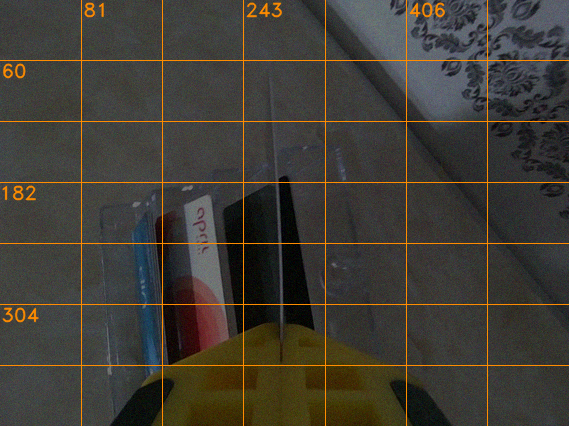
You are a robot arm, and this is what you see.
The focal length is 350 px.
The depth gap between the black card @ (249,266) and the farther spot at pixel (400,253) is 0.115 metres.
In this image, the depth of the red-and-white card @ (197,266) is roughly 0.146 metres.
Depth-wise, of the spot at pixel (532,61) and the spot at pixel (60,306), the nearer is the spot at pixel (60,306).
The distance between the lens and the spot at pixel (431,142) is 0.295 metres.
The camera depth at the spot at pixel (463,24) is 0.231 metres.
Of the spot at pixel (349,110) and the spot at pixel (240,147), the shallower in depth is the spot at pixel (240,147).
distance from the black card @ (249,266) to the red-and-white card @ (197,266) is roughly 0.023 metres
